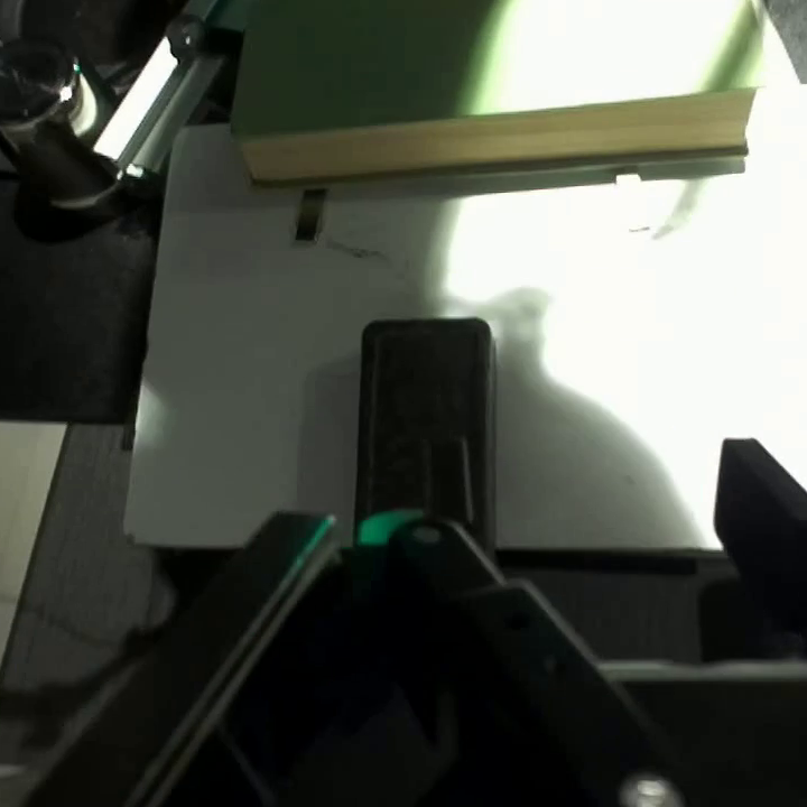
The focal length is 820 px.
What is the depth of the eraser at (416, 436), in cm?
32.2
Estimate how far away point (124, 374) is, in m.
0.415
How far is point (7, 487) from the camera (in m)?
1.414
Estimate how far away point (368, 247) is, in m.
0.362
